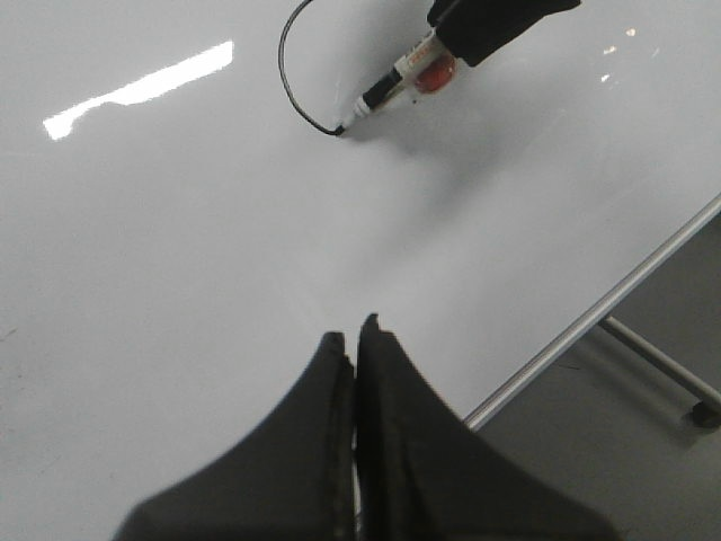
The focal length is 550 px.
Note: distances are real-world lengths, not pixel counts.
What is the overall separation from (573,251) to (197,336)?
33.0 centimetres

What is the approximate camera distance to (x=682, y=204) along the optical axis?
0.559 metres

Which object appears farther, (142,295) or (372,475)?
(142,295)

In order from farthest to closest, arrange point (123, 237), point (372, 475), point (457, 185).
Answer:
point (457, 185)
point (123, 237)
point (372, 475)

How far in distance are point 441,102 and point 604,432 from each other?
1.035m

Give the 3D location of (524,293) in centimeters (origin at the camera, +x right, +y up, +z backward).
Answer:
(13.9, -4.1, -47.2)

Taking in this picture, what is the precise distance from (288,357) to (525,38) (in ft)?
0.972

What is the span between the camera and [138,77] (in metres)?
0.304

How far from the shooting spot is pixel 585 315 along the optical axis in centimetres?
50.9

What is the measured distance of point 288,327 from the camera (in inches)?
14.62

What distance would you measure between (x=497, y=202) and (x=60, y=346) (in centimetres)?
31.9

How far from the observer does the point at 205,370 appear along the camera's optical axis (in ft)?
1.133

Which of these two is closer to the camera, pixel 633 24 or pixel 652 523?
pixel 633 24

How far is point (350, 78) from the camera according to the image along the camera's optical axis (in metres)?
0.371

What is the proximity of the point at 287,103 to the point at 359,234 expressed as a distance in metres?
0.102

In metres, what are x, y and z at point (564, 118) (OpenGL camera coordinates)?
(0.168, 0.105, -0.459)

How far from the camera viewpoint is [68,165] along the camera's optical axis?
292mm

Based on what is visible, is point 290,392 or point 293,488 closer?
point 293,488

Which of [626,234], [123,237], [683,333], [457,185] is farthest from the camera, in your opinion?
[683,333]

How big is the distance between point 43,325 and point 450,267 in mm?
275

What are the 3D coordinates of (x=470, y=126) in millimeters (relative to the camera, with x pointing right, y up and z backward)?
(82, 90, -419)

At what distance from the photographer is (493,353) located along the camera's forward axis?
0.465 metres

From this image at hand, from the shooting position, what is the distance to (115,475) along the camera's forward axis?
325 millimetres
